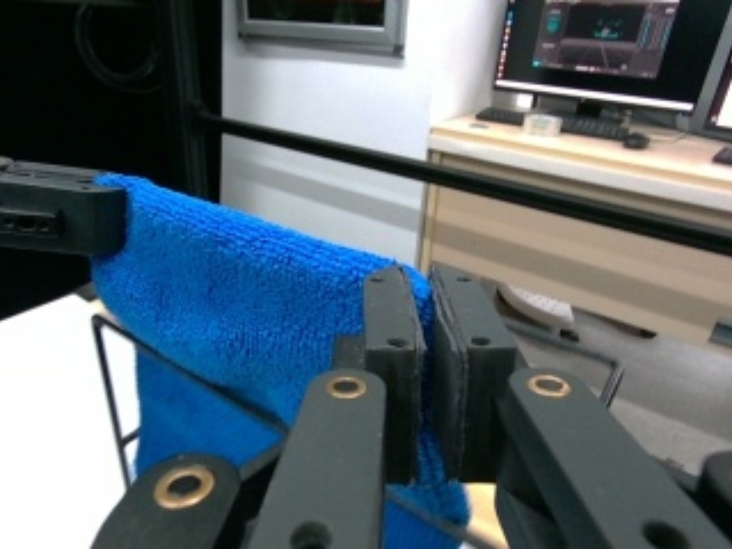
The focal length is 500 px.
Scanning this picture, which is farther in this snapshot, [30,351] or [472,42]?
[472,42]

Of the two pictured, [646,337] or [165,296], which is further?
[646,337]

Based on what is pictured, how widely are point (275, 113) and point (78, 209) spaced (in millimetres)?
1647

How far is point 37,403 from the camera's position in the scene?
0.525m

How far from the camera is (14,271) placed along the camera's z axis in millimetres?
1518

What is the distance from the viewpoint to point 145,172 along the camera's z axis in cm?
166.1

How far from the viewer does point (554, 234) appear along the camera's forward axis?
4.430 ft

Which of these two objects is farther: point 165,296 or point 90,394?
point 90,394

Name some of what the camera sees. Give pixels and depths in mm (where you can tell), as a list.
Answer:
- blue cloth (229,298): 150 mm
- rack (110,387)

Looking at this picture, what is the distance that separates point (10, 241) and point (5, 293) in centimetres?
166.2

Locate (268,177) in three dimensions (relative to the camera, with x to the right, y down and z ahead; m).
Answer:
(-0.360, -0.361, 1.853)

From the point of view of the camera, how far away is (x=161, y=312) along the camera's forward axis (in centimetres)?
16.8

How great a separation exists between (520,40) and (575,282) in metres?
0.823

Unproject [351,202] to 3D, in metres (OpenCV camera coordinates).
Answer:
(-0.049, -0.242, 1.675)

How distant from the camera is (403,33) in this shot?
134.8 cm

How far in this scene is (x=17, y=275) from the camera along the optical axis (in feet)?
5.010

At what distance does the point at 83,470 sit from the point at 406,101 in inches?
48.52

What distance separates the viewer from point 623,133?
1.374 meters
